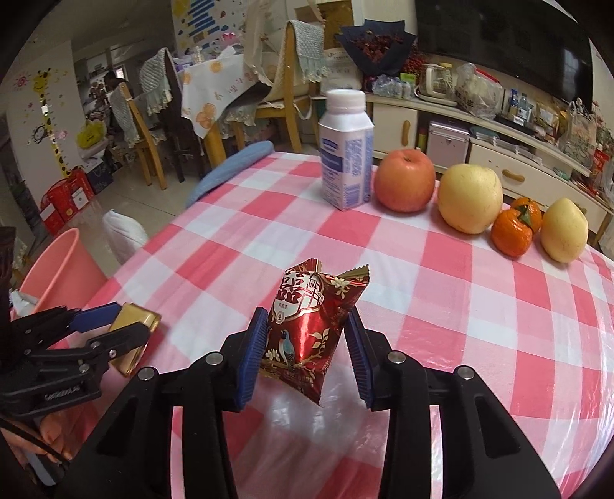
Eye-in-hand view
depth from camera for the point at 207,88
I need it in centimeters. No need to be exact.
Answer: 93 cm
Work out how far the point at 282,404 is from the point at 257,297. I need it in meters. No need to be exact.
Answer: 0.09 m
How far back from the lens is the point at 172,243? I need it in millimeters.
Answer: 263 mm
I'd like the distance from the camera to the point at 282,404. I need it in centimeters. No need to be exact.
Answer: 13 cm
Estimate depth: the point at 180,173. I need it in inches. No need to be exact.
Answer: 59 in
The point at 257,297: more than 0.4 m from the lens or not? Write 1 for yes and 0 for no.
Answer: 0
